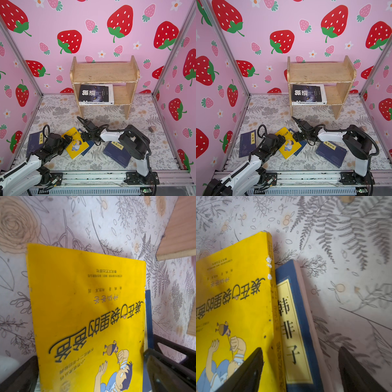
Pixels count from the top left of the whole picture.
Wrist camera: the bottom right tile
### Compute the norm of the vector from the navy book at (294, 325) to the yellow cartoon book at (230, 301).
About 8.2 cm.

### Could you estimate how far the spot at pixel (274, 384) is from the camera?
About 9.9 cm.

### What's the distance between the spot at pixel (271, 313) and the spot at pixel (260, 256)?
About 6.0 cm.

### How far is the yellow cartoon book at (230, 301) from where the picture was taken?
About 13.3 cm.

